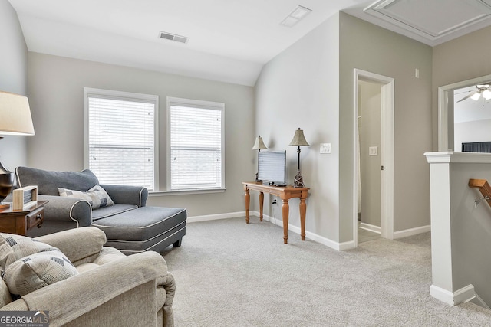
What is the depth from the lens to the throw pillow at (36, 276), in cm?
80.9
